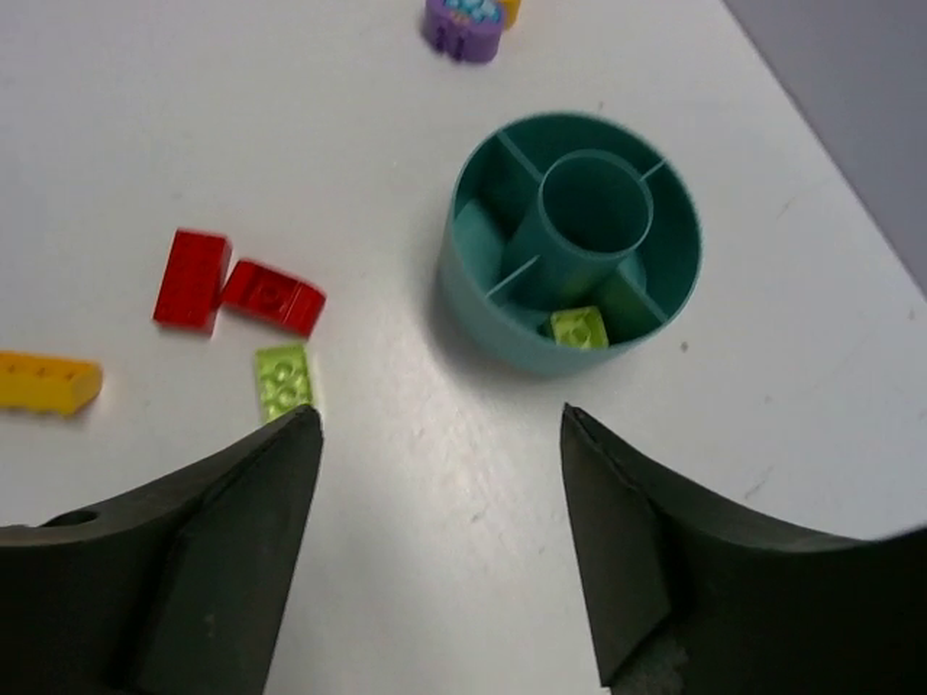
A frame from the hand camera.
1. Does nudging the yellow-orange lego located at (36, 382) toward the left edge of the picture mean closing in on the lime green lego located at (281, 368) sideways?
no
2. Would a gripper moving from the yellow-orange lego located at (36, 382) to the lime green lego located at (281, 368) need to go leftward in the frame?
no
